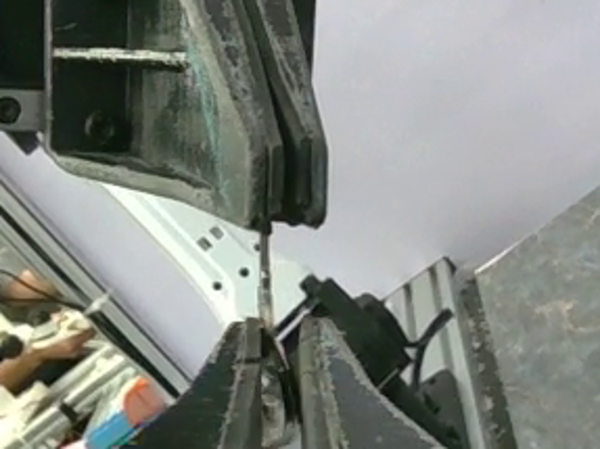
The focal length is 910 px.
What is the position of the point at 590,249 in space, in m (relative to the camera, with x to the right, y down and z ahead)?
(0.223, 0.019, 0.695)

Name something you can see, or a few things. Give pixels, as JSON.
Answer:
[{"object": "thin key", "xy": [262, 278]}]

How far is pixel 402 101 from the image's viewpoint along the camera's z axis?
32.52 inches

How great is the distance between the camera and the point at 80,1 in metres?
0.185

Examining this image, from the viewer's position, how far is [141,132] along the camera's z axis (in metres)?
0.183

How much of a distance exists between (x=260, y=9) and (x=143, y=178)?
4.1cm

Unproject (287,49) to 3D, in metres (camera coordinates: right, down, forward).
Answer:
(-0.002, -0.028, 0.147)

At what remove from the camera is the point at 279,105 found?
0.141 meters

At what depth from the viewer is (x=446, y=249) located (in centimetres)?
87.4

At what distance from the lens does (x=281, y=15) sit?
0.497ft

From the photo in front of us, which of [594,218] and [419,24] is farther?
[419,24]

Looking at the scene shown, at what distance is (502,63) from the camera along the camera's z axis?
80.8cm

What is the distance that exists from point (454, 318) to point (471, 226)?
0.142 m

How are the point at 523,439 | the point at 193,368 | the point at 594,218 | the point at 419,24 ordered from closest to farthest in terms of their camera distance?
the point at 193,368, the point at 523,439, the point at 594,218, the point at 419,24

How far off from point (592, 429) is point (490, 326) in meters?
0.191

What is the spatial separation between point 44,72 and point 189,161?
2.03 inches

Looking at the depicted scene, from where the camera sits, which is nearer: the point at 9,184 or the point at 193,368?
the point at 193,368

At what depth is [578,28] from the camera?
79.4 centimetres
